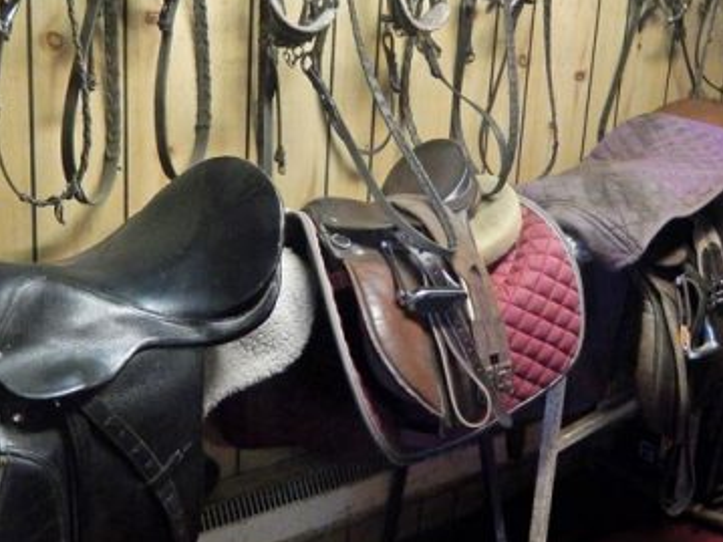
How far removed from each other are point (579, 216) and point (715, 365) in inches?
16.3

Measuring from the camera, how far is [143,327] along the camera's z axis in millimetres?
1209

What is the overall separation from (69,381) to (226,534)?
80cm

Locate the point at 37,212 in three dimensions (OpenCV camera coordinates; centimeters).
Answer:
(-48, -9, 161)

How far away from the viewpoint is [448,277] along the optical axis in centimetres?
154

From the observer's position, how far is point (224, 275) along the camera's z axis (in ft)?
4.23

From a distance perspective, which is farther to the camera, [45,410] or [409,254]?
[409,254]

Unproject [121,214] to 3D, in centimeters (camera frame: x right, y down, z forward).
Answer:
(-38, -9, 171)

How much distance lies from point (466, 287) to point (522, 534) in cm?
98

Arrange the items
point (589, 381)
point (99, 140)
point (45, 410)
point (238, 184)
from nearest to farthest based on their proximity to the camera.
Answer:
point (45, 410) → point (238, 184) → point (99, 140) → point (589, 381)

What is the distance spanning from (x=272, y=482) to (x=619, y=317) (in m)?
0.70

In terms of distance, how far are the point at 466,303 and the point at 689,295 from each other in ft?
1.95

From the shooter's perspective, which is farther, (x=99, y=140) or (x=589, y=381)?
(x=589, y=381)

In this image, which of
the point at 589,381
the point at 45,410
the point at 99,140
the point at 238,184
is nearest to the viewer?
the point at 45,410

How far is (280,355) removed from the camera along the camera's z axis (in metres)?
1.43

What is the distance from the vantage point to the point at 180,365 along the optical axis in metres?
1.26

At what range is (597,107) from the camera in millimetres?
2339

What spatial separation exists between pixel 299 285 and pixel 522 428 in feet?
3.27

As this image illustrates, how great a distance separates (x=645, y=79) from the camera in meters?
2.41

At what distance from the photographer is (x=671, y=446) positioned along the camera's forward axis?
205cm

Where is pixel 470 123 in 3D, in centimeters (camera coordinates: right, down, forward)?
(22, -30, 213)

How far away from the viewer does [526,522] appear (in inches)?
92.5
